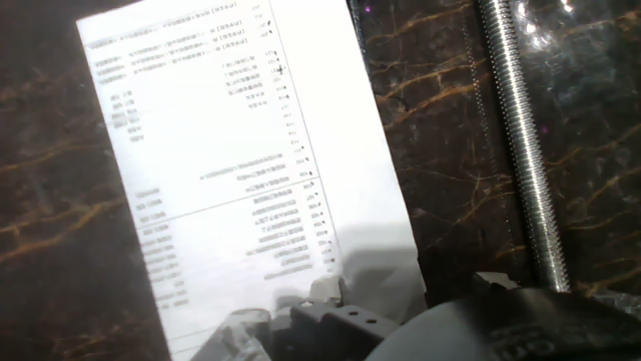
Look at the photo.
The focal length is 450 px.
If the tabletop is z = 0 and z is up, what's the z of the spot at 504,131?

Roughly 0.0 inches

